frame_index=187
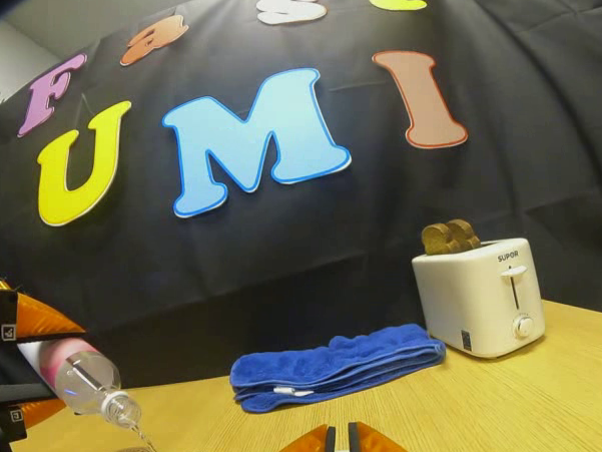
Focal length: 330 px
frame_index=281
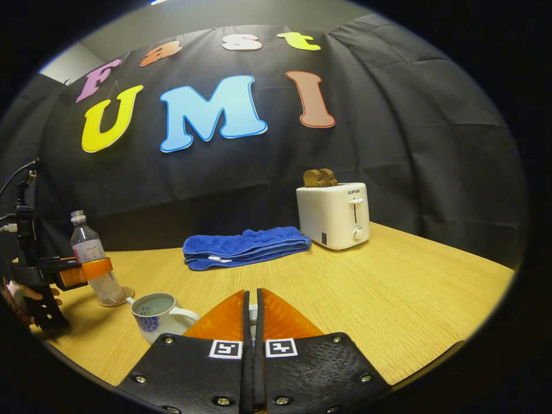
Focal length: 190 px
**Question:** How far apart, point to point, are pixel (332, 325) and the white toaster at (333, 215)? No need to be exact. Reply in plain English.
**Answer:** My estimate is 27 cm.

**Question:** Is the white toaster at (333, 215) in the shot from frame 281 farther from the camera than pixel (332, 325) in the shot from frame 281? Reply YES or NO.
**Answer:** YES

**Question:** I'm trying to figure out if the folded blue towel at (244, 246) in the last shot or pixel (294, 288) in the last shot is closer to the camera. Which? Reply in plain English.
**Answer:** pixel (294, 288) in the last shot

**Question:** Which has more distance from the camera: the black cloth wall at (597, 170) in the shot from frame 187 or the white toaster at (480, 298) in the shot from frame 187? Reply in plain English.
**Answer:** It's the black cloth wall.

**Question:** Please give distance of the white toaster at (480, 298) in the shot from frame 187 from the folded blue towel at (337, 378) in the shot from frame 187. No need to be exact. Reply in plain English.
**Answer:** Roughly 24 cm.

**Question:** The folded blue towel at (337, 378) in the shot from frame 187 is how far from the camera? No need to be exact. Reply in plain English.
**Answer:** Somewhere near 40 cm.

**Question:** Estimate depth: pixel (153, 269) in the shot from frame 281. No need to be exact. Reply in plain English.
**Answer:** Depth: 38 cm.

